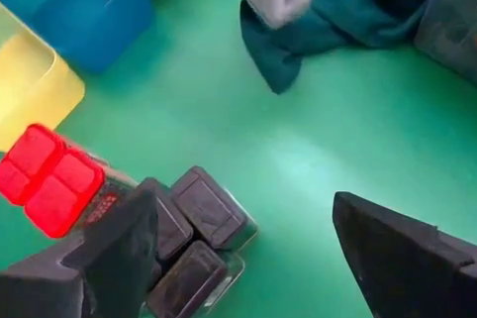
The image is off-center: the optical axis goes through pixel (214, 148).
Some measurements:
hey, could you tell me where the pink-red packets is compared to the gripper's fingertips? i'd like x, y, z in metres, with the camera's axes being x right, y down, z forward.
-0.151, 0.006, 0.155

